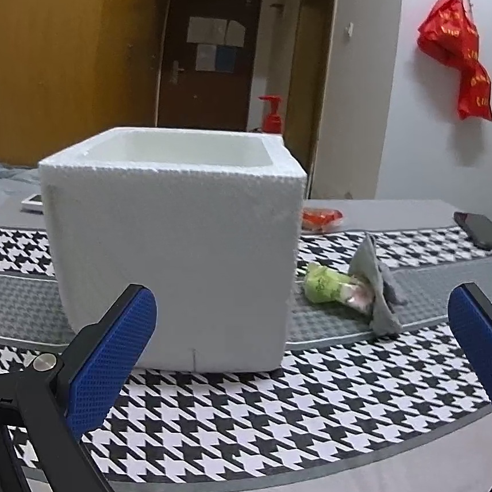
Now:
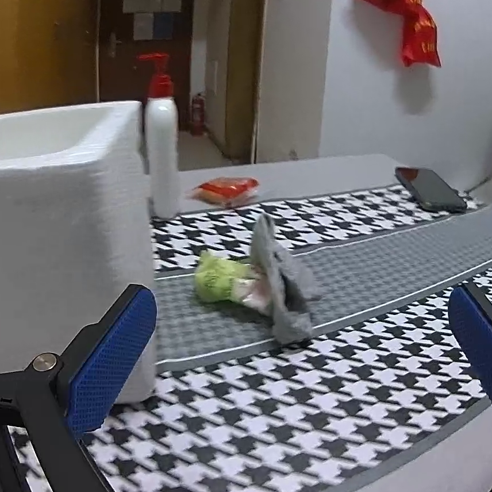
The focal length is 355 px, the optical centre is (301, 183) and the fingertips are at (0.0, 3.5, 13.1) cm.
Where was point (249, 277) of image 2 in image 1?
[353, 284]
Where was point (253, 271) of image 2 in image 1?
[356, 279]
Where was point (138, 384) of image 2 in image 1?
[269, 359]
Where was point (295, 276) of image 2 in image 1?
[393, 284]
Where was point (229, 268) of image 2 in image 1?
[334, 277]
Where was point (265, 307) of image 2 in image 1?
[365, 307]
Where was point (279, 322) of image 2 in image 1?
[379, 317]
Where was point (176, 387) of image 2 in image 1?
[297, 361]
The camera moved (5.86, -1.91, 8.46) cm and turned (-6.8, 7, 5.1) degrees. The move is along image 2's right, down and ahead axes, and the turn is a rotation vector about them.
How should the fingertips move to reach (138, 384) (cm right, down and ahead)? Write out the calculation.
In image 1: (269, 359)
Lens distortion: too large to triangulate
Depth ≈ 17.2 cm
Right of the camera ≈ -9.8 cm
Down from the camera ≈ 12.2 cm
Offset = (right, down, depth) - fingertips = (-9.8, 12.2, 17.2) - (0.0, 3.5, 13.1) = (-9.8, 8.7, 4.1) cm
Between the fingers? no
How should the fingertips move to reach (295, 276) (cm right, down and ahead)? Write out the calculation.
In image 1: (393, 284)
Lens distortion: too large to triangulate
Depth ≈ 26.1 cm
Right of the camera ≈ -0.4 cm
Down from the camera ≈ 7.0 cm
Offset = (right, down, depth) - fingertips = (-0.4, 7.0, 26.1) - (0.0, 3.5, 13.1) = (-0.4, 3.5, 13.0) cm
Between the fingers? no
